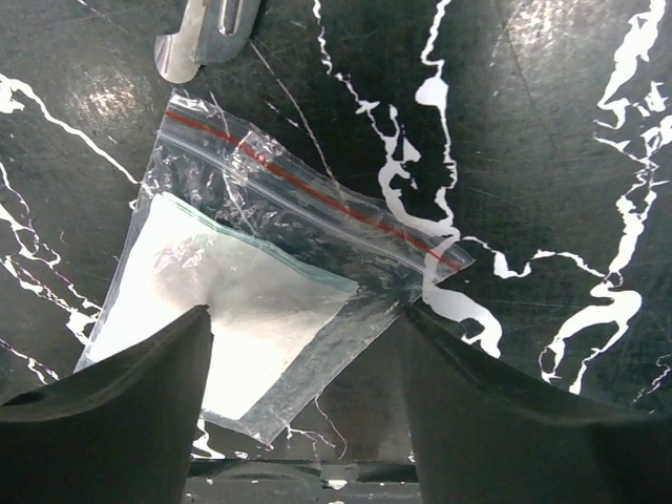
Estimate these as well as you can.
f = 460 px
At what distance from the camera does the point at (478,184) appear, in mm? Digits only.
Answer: 119
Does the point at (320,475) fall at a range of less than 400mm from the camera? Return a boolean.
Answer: true
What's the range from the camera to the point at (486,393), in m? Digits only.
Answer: 0.079
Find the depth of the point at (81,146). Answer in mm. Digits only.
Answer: 118
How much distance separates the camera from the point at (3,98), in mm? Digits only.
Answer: 111
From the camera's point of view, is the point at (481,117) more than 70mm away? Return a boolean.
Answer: true
